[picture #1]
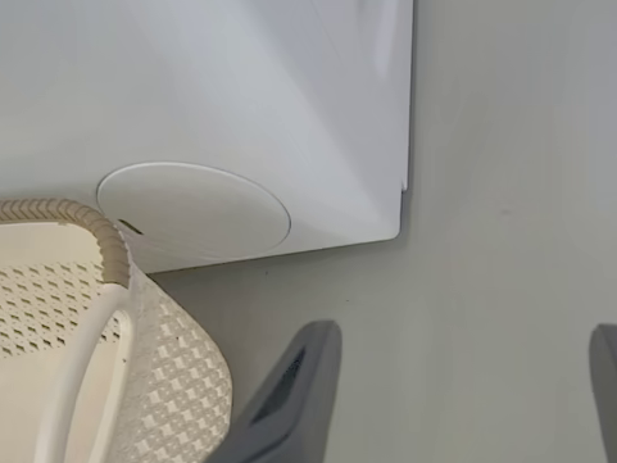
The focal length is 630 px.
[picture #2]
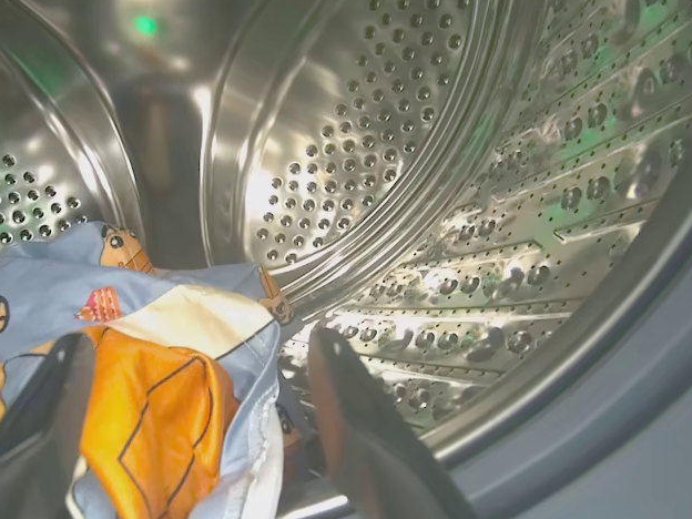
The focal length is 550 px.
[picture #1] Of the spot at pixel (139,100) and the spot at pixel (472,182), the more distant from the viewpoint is the spot at pixel (472,182).
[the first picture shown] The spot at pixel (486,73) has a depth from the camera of 45.4 cm.
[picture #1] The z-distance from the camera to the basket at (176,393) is 33.8 cm.
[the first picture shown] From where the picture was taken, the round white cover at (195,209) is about 38.7 cm away.
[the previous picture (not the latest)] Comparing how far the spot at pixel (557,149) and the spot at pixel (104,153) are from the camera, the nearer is the spot at pixel (104,153).
